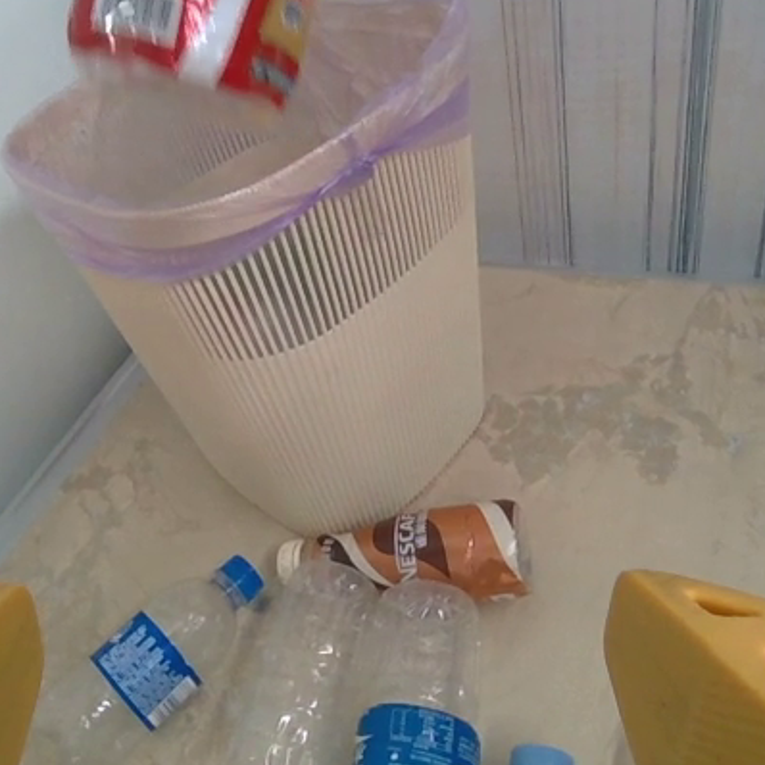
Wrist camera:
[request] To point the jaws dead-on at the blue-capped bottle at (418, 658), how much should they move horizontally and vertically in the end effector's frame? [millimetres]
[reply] Go 57 mm to the right and 269 mm down.
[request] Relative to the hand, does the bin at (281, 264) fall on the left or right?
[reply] Confirmed: left.
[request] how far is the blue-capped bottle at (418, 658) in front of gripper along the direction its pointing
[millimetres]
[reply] Estimated 223 mm.
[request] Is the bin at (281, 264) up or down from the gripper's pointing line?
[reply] For pointing at the bin at (281, 264), the required vertical shift in the gripper's own frame is down.
